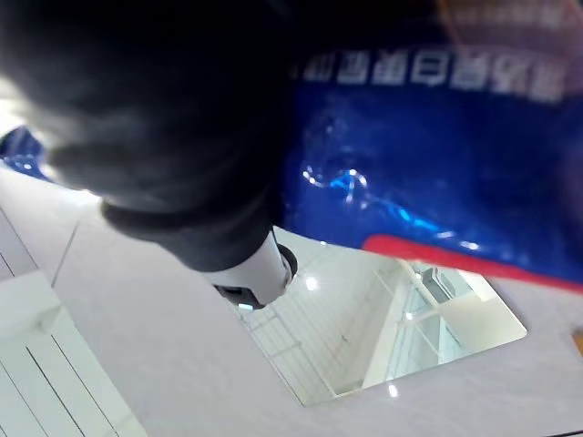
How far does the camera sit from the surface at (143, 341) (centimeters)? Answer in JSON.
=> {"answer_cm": 75.1}
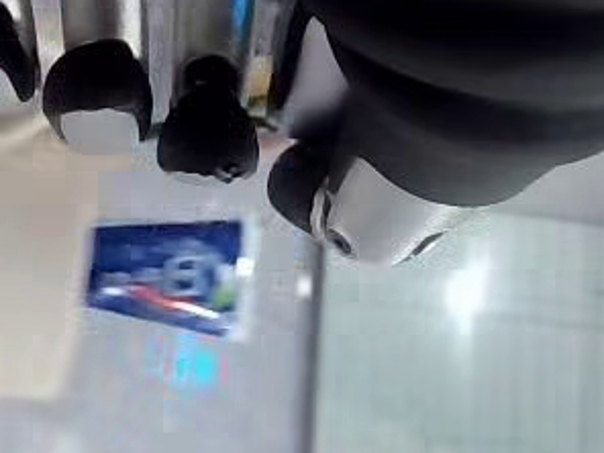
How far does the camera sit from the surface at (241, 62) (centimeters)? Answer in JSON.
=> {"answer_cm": 11.8}
